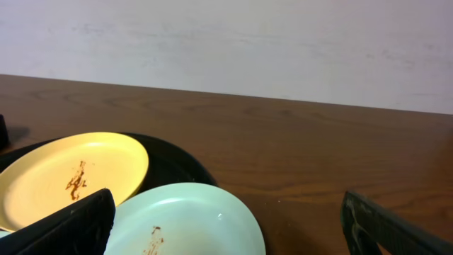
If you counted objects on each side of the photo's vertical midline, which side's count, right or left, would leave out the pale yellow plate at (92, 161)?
right
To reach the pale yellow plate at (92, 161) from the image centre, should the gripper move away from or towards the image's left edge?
towards
